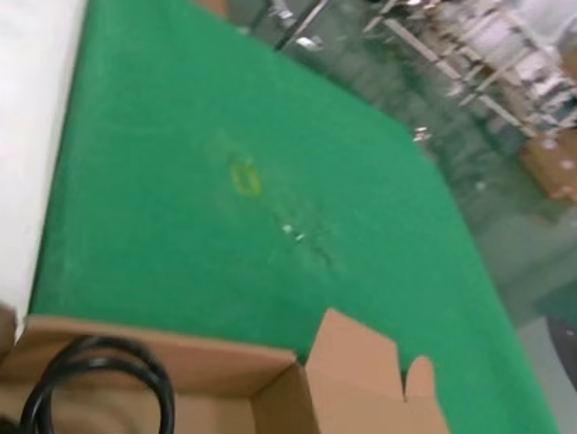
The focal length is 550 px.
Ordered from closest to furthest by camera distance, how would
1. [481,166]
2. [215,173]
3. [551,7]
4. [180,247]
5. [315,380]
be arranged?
[315,380] < [180,247] < [215,173] < [481,166] < [551,7]

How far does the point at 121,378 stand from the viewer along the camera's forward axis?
311mm

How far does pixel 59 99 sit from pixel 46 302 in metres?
0.196

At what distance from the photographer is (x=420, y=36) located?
467.1 centimetres

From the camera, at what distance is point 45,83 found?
1.457 feet

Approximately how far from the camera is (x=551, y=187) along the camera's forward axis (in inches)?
184.95

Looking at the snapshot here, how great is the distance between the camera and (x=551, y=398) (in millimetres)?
2016

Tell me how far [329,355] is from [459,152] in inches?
149.73

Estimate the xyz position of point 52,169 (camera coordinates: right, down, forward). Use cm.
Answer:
(-17.3, -3.5, 39.4)

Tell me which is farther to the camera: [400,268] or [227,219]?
[400,268]

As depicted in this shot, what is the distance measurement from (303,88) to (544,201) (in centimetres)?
427.1

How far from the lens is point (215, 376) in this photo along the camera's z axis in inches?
13.28

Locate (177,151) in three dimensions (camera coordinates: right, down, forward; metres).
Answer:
(-0.100, -0.059, 0.492)

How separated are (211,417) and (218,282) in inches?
4.41

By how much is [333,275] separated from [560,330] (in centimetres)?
202.5

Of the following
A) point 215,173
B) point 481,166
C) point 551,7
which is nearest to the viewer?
point 215,173

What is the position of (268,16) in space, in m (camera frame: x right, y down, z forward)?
(-0.116, -1.128, 3.085)

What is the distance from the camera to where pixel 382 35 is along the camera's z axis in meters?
4.585

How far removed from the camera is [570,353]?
213.4cm

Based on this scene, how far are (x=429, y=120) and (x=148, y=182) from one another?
378.1cm

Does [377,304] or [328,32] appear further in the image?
[328,32]

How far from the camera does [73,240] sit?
35.8 cm
